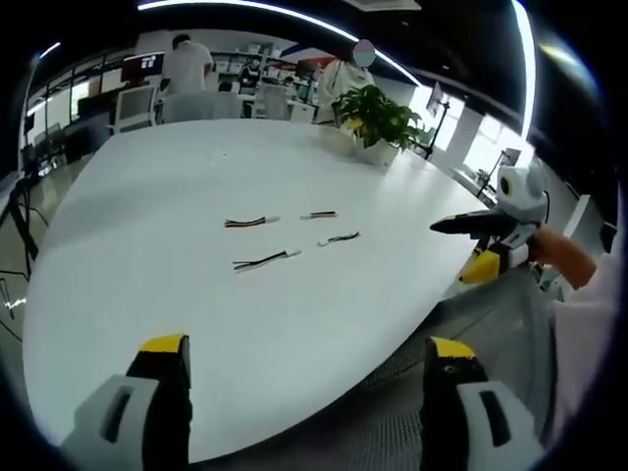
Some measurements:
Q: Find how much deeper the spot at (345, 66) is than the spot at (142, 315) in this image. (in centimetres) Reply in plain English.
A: The distance from the camera to the spot at (345, 66) minus the distance to the spot at (142, 315) comes out to 101.3 centimeters.
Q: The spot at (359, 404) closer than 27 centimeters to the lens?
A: Yes
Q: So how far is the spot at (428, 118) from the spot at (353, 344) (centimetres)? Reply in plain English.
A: Going straight from the spot at (428, 118) to the spot at (353, 344) covers 583.3 centimeters.
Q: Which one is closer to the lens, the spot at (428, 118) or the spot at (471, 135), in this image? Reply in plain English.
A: Between the spot at (428, 118) and the spot at (471, 135), the one closer to the camera is the spot at (471, 135).
